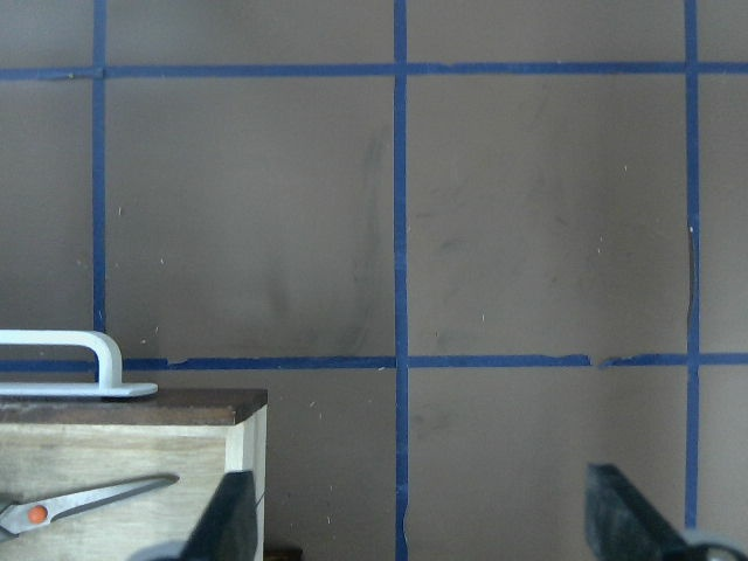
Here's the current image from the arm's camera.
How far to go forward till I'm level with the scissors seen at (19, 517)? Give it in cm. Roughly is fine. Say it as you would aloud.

Fifteen centimetres.

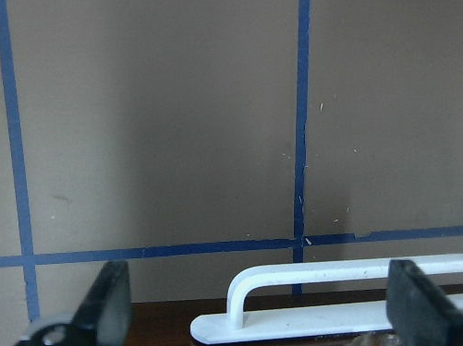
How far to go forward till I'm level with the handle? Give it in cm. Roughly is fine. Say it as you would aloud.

Seven centimetres.

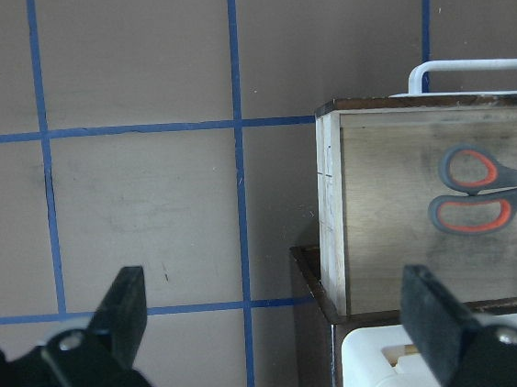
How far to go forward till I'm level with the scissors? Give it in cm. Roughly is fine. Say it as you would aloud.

Twenty-eight centimetres.

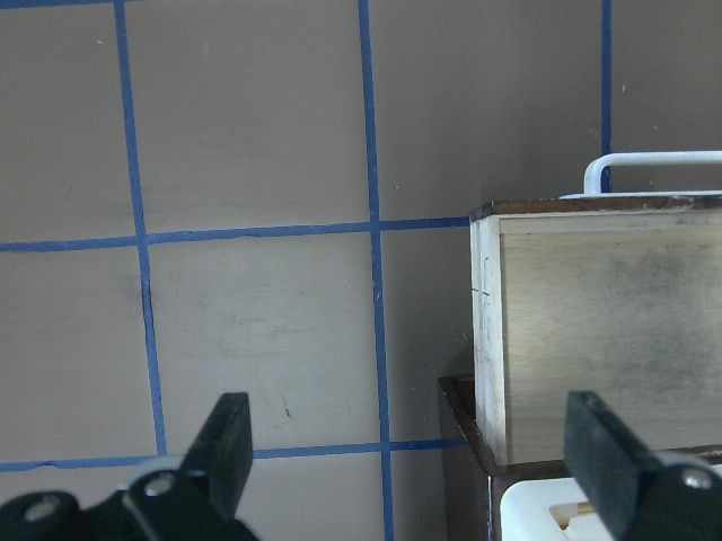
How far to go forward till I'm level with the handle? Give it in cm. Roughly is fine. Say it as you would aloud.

Twenty-six centimetres.

